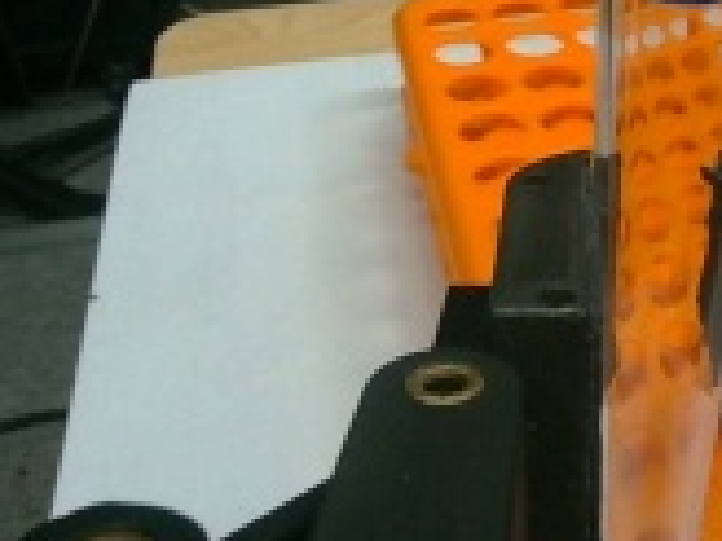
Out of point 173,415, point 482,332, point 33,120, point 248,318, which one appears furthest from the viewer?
point 33,120

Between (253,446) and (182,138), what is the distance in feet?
0.481

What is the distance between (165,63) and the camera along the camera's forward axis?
451 mm

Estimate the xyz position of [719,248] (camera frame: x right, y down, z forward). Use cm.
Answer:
(2.8, -0.2, 7.1)

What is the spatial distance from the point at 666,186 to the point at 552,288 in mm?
14

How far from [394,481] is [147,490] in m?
0.193

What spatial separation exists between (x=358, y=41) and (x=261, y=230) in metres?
0.159

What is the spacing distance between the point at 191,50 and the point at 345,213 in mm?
179

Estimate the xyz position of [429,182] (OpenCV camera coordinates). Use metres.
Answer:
(0.019, -0.023, 0.256)

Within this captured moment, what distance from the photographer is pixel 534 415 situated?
3.08 inches

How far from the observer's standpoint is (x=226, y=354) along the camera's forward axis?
10.87 inches

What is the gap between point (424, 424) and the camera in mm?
68

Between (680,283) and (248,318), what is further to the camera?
(248,318)

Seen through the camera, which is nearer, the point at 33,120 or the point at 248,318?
the point at 248,318

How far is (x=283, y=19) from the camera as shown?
470 mm

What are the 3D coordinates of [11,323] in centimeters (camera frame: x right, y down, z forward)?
(-40.7, 6.0, 126.6)

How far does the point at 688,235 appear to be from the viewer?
0.070m

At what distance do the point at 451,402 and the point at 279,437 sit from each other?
0.611ft

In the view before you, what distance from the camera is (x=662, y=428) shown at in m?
0.083

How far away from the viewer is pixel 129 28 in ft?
4.753

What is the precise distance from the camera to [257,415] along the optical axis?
0.844 ft

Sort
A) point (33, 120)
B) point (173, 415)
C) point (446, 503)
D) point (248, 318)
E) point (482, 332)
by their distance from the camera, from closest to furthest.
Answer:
point (446, 503) → point (482, 332) → point (173, 415) → point (248, 318) → point (33, 120)
